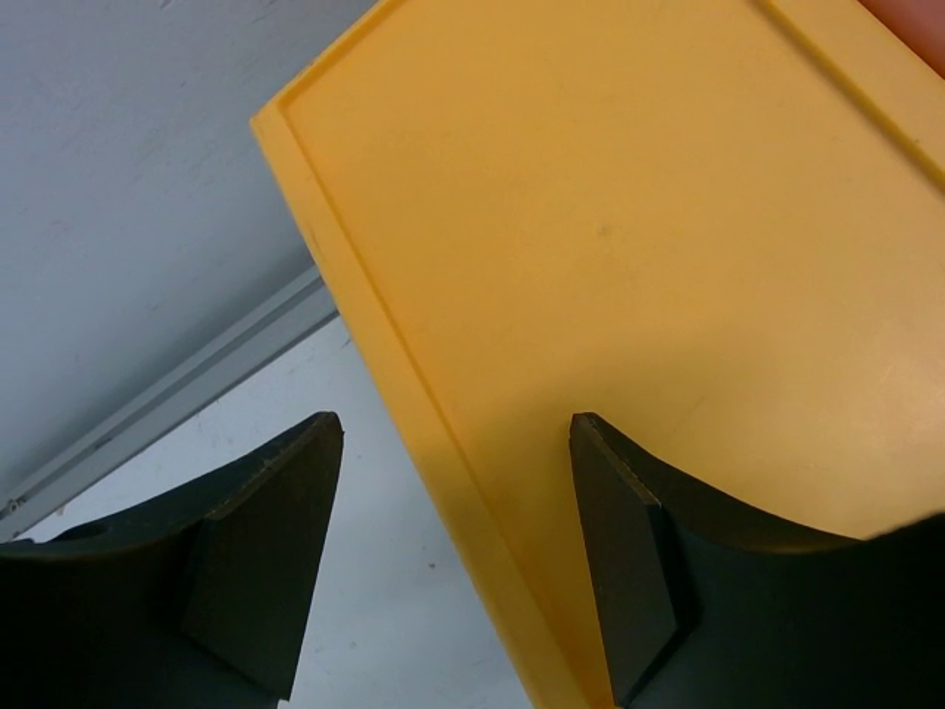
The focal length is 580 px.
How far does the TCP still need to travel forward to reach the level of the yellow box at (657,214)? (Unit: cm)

4.3

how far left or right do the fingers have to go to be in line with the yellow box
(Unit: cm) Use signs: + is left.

-5.3

